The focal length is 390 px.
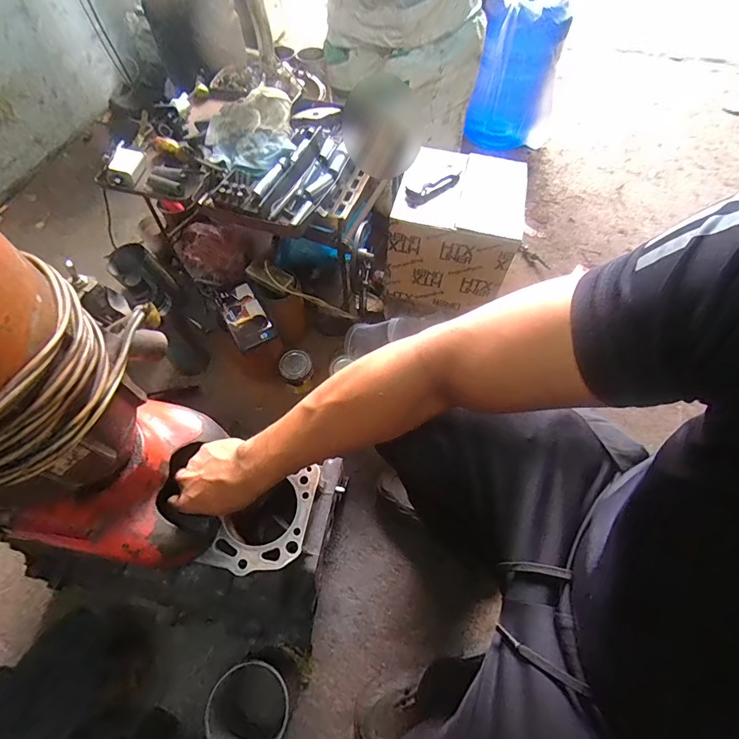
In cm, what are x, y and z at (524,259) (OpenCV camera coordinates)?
(42.7, -30.4, 108.1)

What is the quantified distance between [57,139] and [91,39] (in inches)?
13.31

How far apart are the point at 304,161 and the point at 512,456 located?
1.979 ft

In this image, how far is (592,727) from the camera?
13.01 inches

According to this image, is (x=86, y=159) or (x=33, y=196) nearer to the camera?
(x=33, y=196)

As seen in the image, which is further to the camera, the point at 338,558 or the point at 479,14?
the point at 479,14

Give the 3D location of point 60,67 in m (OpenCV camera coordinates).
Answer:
(-0.999, -0.979, 1.270)

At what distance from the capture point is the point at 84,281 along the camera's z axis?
0.323 m

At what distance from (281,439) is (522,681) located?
0.312 metres

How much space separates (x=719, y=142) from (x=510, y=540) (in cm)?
166.5

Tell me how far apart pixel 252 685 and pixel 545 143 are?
5.834 ft

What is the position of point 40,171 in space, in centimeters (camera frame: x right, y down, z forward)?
(-106.5, -64.0, 127.0)

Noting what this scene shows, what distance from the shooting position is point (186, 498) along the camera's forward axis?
0.436 metres

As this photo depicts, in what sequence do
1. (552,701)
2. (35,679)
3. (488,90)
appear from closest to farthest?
1. (552,701)
2. (35,679)
3. (488,90)

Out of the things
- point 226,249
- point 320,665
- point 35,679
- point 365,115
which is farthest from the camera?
point 226,249

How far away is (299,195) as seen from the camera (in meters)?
0.665

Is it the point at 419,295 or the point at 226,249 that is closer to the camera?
the point at 419,295

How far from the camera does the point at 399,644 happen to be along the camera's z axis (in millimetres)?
666

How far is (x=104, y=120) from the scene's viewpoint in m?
1.428

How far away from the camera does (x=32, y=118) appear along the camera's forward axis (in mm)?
1227

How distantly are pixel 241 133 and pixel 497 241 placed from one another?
1.594 ft

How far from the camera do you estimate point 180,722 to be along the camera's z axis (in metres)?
0.612

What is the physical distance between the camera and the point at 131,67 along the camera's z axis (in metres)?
1.446
